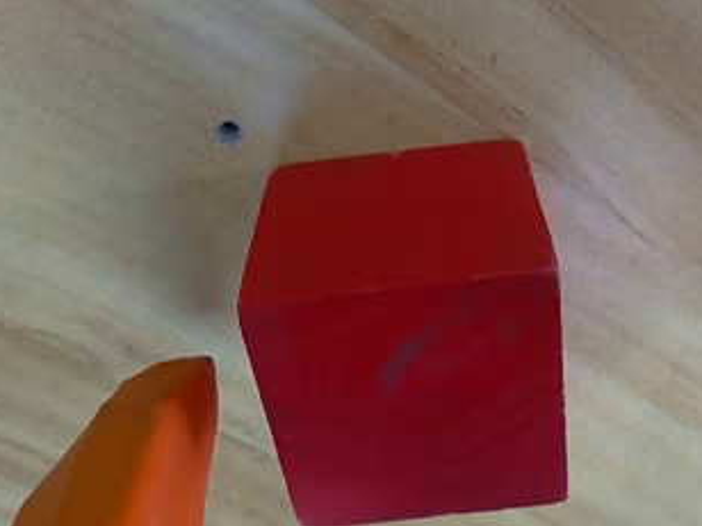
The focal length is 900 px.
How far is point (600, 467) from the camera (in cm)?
18.2
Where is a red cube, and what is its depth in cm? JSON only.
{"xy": [406, 329], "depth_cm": 11.0}
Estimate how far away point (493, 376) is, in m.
0.115
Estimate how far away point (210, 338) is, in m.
0.161
